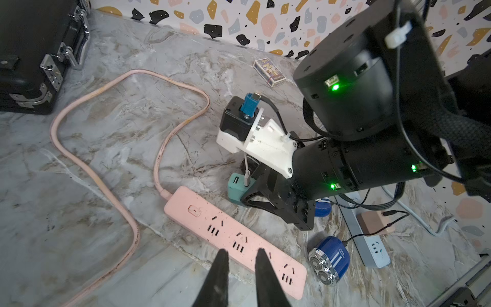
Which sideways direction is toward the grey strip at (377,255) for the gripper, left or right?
right

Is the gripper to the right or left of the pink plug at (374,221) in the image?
left

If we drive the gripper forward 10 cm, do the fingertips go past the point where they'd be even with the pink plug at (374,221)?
no

